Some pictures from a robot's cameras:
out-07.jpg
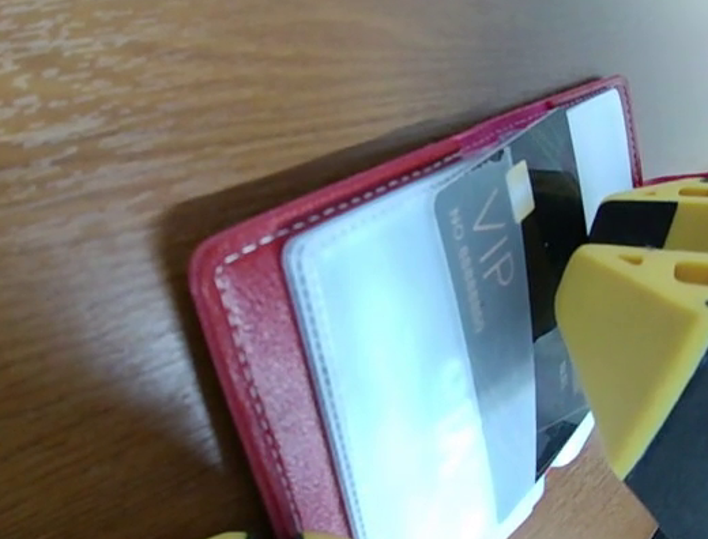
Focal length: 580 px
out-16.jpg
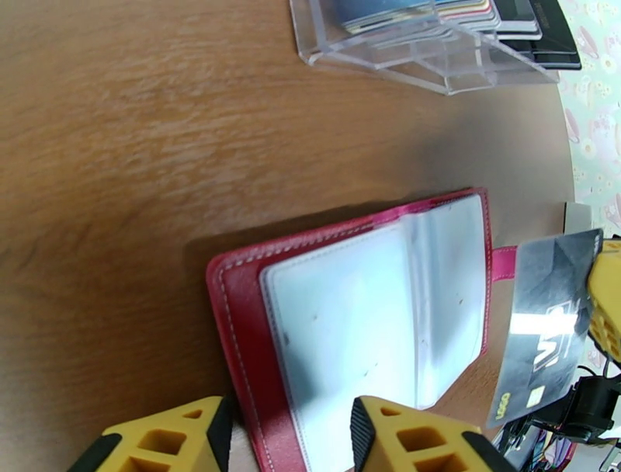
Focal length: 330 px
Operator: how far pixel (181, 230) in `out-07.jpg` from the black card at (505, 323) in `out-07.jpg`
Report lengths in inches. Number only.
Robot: 3
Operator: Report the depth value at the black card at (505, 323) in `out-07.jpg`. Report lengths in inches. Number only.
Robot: 5
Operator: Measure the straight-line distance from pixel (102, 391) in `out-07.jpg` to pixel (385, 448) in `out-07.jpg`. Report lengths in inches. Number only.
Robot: 2
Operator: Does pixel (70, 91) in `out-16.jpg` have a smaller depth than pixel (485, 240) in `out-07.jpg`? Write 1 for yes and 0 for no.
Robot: 1
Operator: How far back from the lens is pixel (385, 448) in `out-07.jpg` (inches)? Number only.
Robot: 4
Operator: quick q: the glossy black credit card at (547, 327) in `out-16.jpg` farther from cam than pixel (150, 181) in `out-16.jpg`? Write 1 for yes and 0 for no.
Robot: 1
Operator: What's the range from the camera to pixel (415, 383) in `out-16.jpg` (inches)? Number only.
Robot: 5
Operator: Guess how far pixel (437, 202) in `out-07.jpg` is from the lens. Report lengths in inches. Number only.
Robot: 4
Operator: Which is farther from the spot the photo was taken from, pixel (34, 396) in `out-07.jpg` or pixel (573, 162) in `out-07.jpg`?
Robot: pixel (573, 162) in `out-07.jpg`
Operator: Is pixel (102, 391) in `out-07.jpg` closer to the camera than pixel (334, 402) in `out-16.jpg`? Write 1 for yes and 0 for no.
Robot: 1
